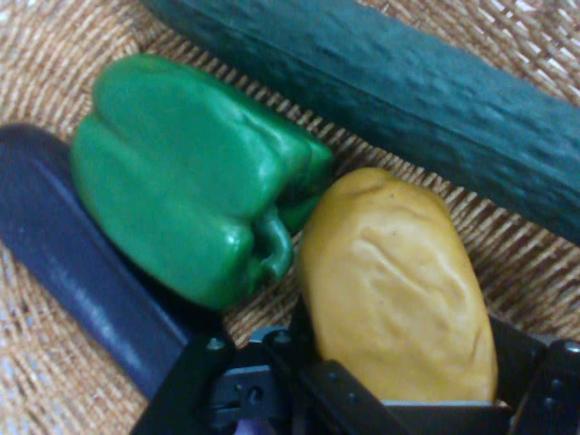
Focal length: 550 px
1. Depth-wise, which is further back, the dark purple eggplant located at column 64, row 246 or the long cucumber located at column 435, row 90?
the dark purple eggplant
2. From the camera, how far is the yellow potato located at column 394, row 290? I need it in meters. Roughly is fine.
0.13 meters
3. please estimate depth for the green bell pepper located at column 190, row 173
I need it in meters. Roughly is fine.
0.17 meters
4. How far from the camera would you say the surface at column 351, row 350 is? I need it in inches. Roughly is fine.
5 inches
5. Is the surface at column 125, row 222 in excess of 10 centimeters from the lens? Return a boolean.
true
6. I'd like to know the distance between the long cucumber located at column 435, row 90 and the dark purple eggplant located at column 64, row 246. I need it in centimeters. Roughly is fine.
13 centimeters
